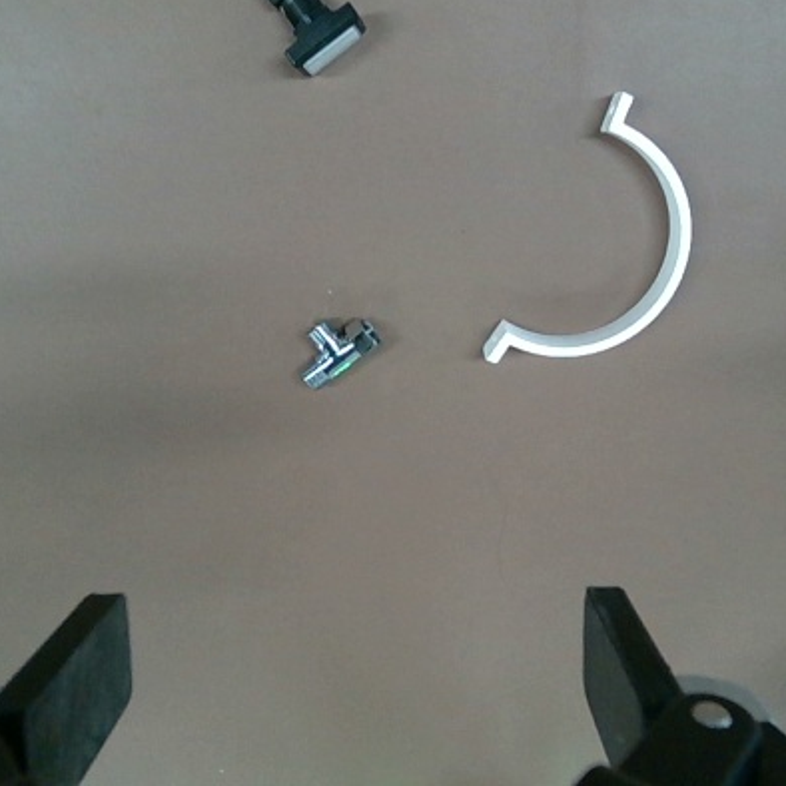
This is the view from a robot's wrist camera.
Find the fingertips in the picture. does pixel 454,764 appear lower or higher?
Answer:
Lower
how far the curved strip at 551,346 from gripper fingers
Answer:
Approx. 0.381 meters
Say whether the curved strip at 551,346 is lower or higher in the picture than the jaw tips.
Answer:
Higher
